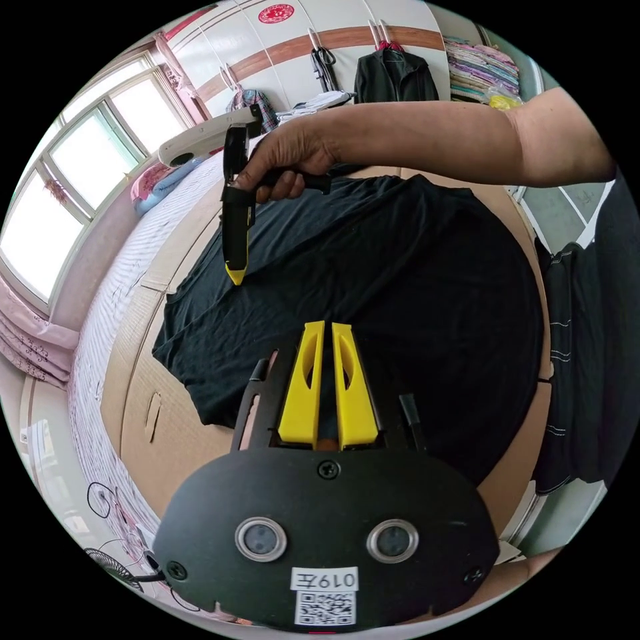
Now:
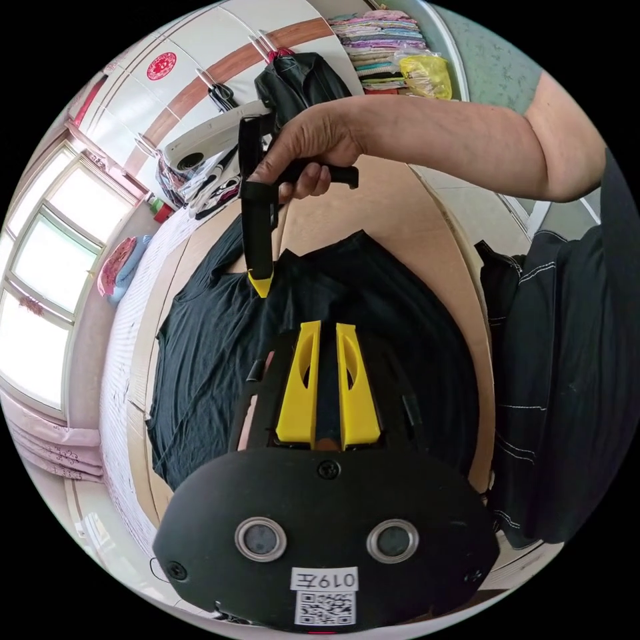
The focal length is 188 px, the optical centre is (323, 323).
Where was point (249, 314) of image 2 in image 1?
[382, 198]
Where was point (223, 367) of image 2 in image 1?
[344, 227]
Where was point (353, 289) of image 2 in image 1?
[468, 213]
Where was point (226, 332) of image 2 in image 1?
[345, 209]
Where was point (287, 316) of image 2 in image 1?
[420, 209]
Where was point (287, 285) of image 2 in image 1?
[419, 193]
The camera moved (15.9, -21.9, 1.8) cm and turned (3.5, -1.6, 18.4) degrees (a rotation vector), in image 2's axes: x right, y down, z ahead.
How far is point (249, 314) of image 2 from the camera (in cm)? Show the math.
In image 1: (382, 198)
Lens distortion: too large to triangulate
Depth by eye ≈ 28.5 cm
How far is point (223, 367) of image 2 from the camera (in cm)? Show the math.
In image 1: (344, 227)
Lens distortion: too large to triangulate
Depth by eye ≈ 28.3 cm
